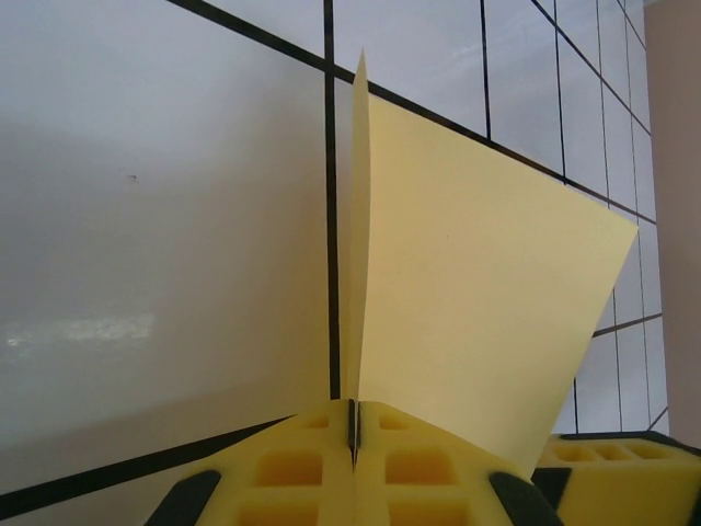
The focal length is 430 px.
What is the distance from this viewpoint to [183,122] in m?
0.10

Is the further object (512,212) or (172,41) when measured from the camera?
(512,212)

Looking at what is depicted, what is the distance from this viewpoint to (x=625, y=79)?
41.1 cm

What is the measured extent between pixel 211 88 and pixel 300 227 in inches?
1.57

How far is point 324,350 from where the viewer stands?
121 mm

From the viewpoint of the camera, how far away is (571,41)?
29.8 centimetres

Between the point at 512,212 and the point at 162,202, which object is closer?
the point at 162,202

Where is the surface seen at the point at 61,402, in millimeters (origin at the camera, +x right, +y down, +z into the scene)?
(-51, 24, 76)

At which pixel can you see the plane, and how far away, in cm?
(471, 296), 11.6 cm

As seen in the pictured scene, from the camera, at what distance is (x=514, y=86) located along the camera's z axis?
224 millimetres

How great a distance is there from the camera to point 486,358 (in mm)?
118

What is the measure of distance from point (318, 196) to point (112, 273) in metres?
0.06

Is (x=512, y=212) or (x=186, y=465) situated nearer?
(x=186, y=465)

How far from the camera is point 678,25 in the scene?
52.6 cm

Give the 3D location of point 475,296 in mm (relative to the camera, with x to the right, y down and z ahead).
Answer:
(34, 8, 116)

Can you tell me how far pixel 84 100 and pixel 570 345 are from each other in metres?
0.13

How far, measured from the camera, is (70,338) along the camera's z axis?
7.8cm
